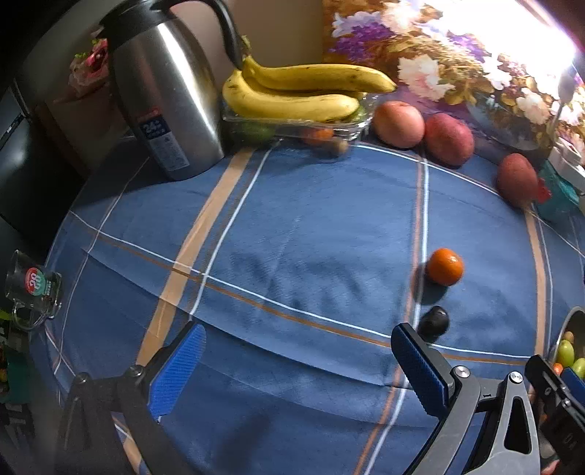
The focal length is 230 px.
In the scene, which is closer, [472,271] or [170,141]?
[472,271]

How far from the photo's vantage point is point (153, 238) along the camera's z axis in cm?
23.3

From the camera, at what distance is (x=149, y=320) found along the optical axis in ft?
0.631

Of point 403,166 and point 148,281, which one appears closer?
point 148,281

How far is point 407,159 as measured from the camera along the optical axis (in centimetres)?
24.9

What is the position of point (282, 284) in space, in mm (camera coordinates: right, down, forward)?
(-12, 24, 199)

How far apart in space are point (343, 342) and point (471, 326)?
0.439 ft

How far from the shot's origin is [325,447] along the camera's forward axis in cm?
13.6

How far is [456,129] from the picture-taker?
0.202 m

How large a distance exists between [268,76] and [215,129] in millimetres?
98

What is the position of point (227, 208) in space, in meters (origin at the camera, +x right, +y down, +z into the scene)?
(-0.077, -0.054, 0.239)

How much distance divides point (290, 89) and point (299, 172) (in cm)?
11.9

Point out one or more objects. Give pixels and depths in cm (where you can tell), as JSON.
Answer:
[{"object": "blue checked cloth", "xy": [293, 227], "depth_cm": 22.2}, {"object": "small dark fruit", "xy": [433, 322], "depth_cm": 15.8}, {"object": "glass mug", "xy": [33, 289]}, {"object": "orange", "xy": [444, 271], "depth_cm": 16.5}, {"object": "glass tray", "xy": [296, 126]}, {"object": "teal box", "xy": [559, 197]}]

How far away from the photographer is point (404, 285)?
0.617 ft

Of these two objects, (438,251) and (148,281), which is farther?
(148,281)

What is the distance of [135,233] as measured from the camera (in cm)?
24.0

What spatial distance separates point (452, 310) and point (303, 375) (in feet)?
0.497

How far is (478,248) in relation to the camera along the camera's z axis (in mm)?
193
